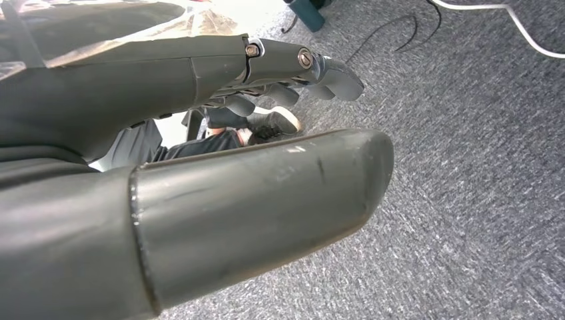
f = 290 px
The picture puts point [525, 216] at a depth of 52.1 centimeters.
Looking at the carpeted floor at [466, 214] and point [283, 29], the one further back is point [283, 29].
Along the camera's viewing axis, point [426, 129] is 70.9 centimeters out.
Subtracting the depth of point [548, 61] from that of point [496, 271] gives -9.3 centimeters.
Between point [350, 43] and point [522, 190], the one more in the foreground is point [522, 190].
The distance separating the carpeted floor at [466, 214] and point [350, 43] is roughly 69.6 centimeters.
